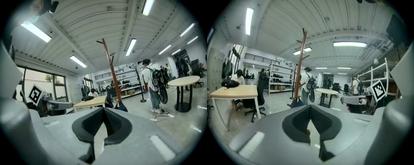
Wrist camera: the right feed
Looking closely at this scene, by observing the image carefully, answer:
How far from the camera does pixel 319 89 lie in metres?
2.11

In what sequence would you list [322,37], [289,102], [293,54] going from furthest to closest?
[293,54]
[289,102]
[322,37]

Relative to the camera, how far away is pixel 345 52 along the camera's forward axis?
2.16m

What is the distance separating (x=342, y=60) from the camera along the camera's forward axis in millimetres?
3117

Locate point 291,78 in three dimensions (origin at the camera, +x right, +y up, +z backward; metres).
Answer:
(-1.813, 0.380, -4.374)

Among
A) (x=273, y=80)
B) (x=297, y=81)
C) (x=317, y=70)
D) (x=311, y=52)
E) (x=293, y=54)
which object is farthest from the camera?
(x=317, y=70)

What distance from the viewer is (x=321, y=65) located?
518.3 centimetres

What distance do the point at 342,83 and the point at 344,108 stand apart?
4.59 m

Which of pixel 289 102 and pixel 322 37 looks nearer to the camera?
pixel 322 37

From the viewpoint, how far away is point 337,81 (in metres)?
5.92

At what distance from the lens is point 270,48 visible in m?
2.25

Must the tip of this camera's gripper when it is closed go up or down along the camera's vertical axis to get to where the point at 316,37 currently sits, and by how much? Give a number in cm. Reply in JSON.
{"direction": "up", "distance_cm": 179.2}

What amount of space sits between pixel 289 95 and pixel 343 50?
13.617ft

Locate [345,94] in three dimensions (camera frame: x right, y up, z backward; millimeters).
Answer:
(4195, -1460, -5058)

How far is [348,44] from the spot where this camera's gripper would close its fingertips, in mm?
2211

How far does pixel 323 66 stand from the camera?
5.30 meters

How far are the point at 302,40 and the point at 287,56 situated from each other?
245.0 cm

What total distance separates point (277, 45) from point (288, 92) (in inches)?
126.30

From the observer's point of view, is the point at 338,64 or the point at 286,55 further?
the point at 338,64

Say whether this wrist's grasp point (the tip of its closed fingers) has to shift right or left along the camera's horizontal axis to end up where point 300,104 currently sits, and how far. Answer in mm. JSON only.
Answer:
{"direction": "left", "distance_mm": 108}

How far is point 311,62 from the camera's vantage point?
4.62 m

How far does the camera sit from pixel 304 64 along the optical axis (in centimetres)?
524.0

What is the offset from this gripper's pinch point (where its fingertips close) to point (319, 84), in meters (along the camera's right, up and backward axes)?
(0.978, -0.220, -5.342)

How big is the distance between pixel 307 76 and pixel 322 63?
3.71 metres

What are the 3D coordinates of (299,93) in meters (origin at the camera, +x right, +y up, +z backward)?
(-0.846, -0.884, -3.650)

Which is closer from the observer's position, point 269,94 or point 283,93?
point 269,94

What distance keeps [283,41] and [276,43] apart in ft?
1.77
